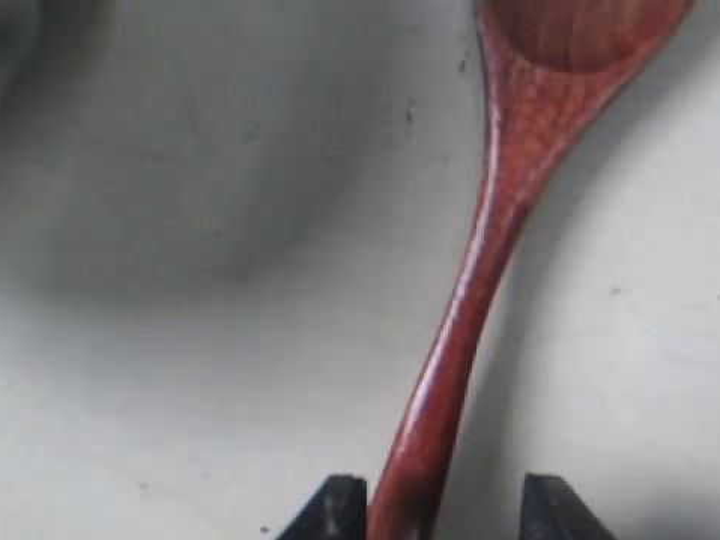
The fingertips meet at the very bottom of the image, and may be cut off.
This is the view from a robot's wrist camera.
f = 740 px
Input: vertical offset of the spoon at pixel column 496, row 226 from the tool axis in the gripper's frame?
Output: up: 4.4 cm
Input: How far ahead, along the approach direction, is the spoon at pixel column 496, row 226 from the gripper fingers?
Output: approximately 2.5 cm
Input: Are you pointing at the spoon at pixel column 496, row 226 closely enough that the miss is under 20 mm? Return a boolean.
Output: false
